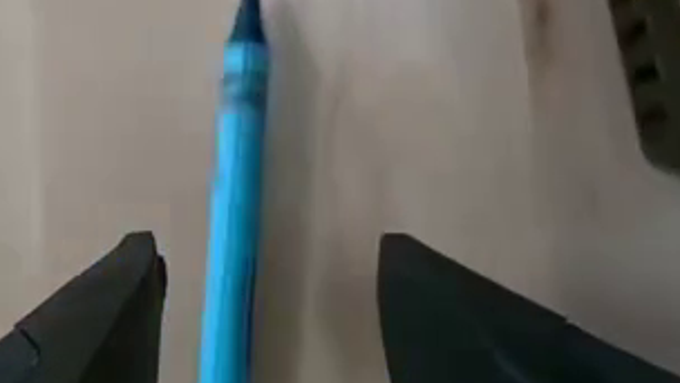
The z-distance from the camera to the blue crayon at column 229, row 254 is 12.2cm.
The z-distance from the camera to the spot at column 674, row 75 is 11.3cm.
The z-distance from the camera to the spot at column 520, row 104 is 13.8cm.
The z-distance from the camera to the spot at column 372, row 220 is 13.4cm.
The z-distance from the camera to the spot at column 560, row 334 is 7.9cm.
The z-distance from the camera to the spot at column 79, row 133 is 12.8cm.
